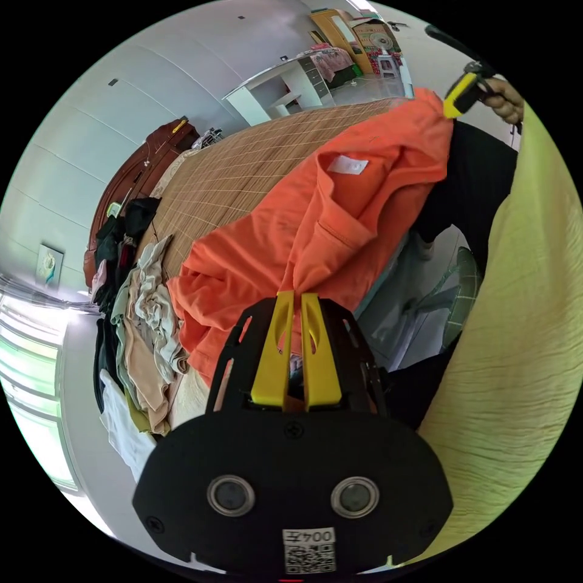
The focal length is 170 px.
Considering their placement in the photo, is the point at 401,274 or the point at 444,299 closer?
the point at 444,299

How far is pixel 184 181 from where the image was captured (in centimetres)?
101.7

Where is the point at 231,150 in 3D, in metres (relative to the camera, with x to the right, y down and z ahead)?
(-0.351, -0.816, 0.712)

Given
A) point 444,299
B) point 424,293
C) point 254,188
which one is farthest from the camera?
point 424,293

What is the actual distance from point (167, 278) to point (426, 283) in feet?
4.227

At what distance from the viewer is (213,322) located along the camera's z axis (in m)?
0.247

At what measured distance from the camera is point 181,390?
375 mm

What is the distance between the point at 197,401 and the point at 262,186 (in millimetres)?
597

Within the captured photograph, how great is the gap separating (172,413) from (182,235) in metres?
0.715

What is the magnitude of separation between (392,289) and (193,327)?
0.948 m

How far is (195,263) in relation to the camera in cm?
32.3

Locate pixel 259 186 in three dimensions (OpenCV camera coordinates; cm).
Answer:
(-10.6, -33.7, 45.6)

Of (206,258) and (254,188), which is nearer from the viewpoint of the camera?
(206,258)

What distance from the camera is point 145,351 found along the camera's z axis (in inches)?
20.57

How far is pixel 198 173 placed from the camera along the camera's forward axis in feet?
2.849

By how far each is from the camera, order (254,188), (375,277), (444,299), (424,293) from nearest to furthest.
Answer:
1. (375,277)
2. (444,299)
3. (254,188)
4. (424,293)

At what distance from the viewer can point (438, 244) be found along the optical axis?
75.8 centimetres

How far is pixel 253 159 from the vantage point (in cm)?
53.8

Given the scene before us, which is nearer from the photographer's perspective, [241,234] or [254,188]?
[241,234]

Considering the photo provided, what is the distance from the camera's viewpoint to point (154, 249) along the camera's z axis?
24.81 inches

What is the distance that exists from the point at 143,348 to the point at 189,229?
1.779 ft

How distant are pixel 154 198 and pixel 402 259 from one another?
98.78 inches

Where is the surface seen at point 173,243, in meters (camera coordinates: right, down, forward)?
(-0.586, -0.260, 0.689)
